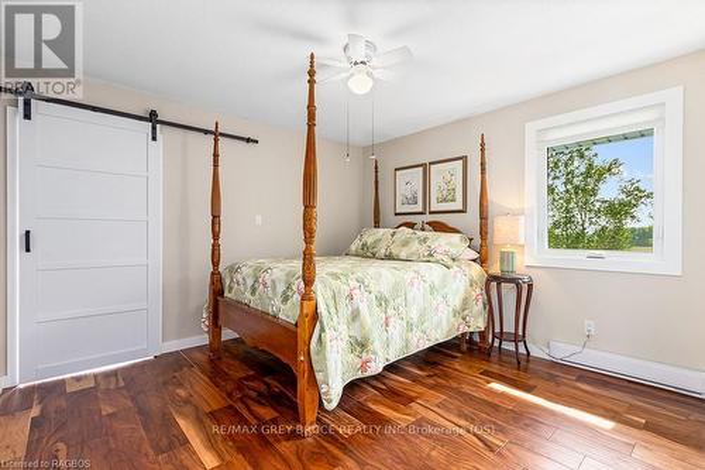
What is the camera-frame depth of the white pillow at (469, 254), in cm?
321.7
